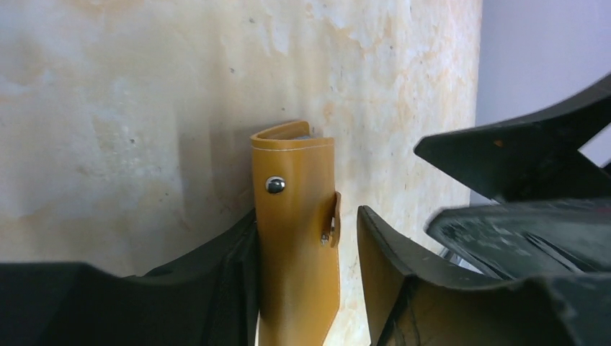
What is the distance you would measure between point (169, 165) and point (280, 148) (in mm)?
42

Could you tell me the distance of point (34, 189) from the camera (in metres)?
0.08

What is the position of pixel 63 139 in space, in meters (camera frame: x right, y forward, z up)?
(-0.071, 0.088, 0.010)

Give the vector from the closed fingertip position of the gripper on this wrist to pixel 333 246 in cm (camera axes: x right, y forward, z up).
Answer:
(1.2, 0.7, -1.8)

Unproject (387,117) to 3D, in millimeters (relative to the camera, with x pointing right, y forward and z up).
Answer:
(67, 269, 48)

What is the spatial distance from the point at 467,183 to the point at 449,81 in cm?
27.8

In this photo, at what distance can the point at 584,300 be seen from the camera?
0.03 metres

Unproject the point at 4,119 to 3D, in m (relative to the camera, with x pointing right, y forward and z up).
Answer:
(-0.077, 0.078, 0.014)

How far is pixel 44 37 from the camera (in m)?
0.08

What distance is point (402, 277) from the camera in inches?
2.80

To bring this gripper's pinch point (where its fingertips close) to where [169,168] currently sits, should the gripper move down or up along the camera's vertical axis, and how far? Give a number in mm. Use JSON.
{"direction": "up", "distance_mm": 21}

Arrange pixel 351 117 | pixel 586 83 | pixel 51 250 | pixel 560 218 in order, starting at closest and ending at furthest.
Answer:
pixel 51 250
pixel 560 218
pixel 351 117
pixel 586 83

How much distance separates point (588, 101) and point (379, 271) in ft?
0.53

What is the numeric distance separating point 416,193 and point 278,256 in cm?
26.8

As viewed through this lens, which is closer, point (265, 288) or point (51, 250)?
point (51, 250)

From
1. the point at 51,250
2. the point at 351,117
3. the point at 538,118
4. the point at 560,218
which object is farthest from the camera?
the point at 351,117

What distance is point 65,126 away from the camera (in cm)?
8.8

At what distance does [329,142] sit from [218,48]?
0.199ft

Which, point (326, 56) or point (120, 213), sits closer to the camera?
point (120, 213)

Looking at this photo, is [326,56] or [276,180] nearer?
[276,180]

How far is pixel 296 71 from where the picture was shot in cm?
16.7

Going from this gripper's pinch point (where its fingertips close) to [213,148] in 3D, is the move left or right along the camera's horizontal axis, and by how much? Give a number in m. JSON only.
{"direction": "left", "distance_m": 0.040}

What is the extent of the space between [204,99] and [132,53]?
30 millimetres

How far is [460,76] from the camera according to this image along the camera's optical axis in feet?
1.54

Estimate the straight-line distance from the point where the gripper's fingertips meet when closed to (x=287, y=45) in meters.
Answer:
0.09

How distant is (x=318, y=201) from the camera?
13.5cm

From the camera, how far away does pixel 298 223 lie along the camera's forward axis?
0.12 meters
